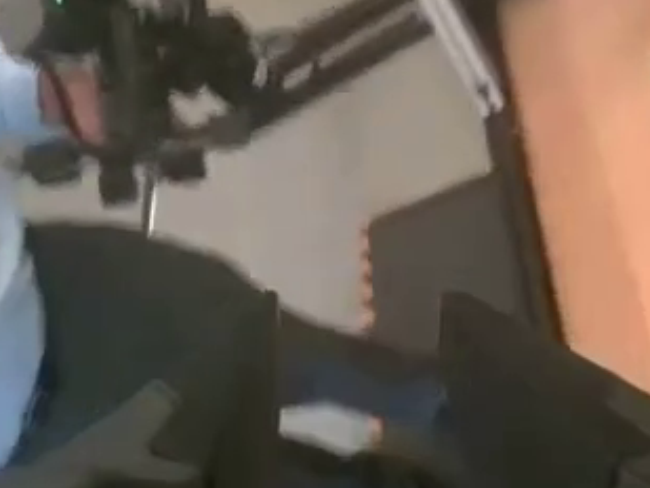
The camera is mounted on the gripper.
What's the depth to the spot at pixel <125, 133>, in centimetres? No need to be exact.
50 centimetres

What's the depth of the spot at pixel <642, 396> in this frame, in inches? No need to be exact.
3 inches

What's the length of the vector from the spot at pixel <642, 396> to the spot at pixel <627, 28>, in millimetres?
465 millimetres

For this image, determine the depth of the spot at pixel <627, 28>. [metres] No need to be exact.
0.47 metres

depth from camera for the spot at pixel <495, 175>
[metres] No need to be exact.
0.50 metres

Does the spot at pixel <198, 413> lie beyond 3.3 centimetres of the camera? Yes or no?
yes

